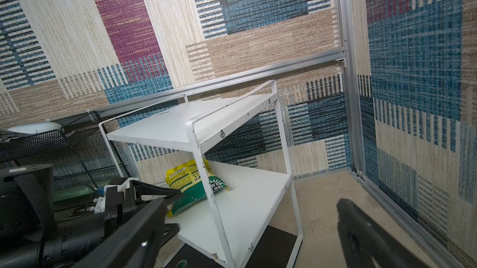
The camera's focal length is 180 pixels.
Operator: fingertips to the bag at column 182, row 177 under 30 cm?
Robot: No.
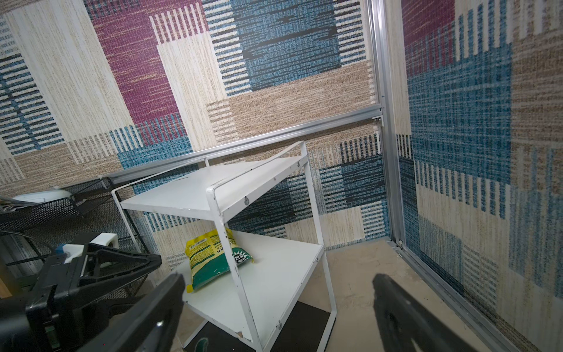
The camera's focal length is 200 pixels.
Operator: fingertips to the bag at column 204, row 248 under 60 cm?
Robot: Yes.
